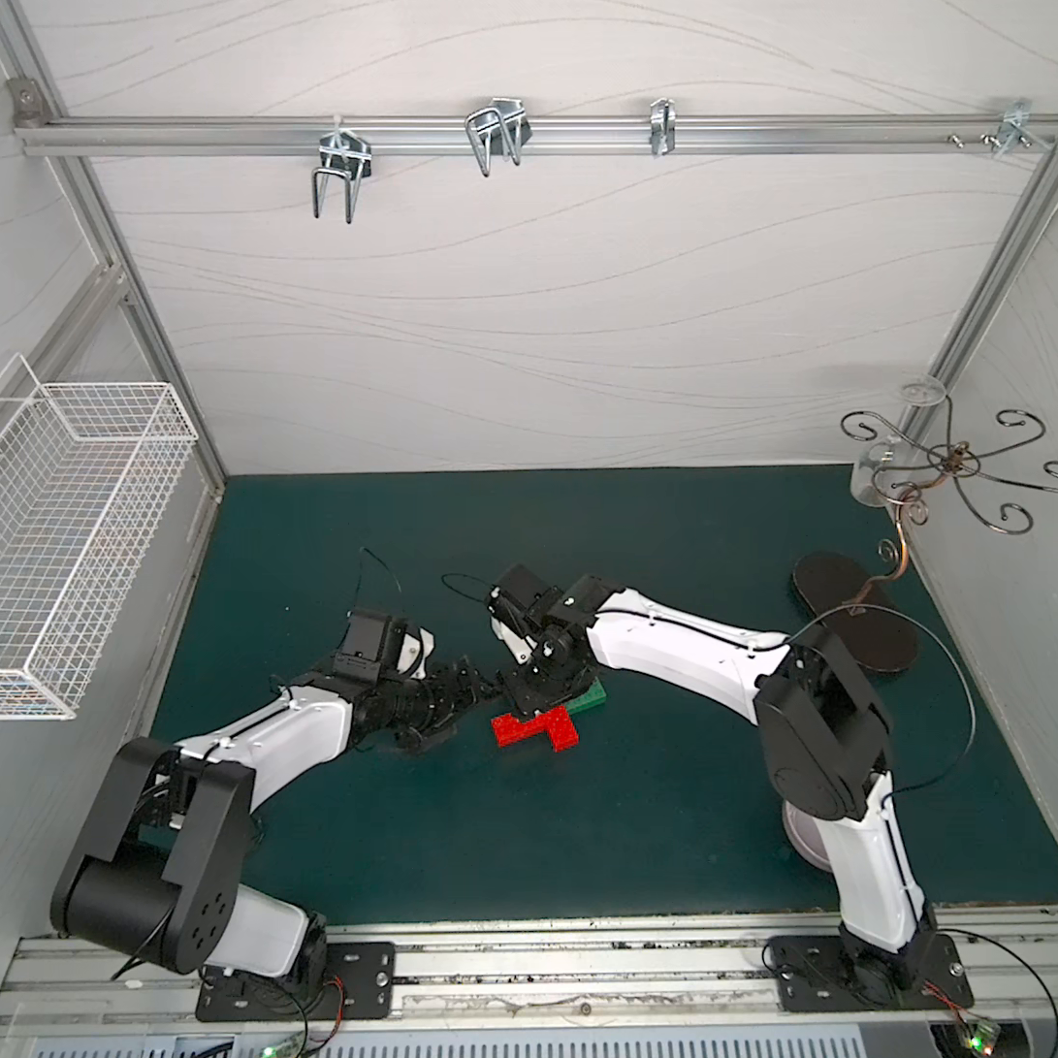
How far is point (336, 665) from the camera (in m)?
0.737
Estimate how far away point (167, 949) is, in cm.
42.6
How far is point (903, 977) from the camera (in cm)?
65.2
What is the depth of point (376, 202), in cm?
89.8
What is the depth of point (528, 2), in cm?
74.5
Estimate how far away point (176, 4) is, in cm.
74.6
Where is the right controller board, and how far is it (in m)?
(994, 1055), 0.735 m
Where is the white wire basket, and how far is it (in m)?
(4, 576), 0.703 m
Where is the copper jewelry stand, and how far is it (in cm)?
(866, 615), 104.0 cm
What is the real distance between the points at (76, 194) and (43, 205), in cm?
4.2
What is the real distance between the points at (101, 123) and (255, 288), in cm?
24.4
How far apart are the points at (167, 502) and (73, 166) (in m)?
0.438
